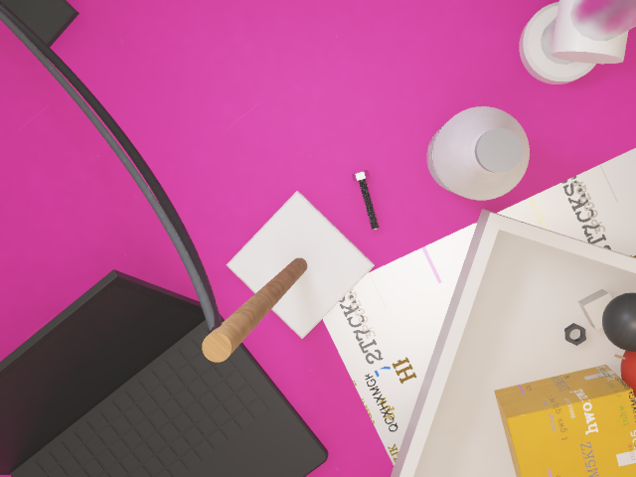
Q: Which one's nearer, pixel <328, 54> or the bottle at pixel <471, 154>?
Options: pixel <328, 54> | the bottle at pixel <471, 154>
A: the bottle at pixel <471, 154>
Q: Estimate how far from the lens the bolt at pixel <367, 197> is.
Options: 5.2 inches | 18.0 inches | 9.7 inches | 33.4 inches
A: 33.4 inches
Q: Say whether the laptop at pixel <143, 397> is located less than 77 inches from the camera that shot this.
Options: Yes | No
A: Yes
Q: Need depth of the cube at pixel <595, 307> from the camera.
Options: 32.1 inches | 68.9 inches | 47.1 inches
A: 32.1 inches
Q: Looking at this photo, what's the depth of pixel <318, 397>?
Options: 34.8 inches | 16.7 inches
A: 34.8 inches
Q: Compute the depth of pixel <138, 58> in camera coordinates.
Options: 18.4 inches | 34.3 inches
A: 34.3 inches
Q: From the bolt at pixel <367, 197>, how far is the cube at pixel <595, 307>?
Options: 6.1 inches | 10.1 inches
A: 10.1 inches
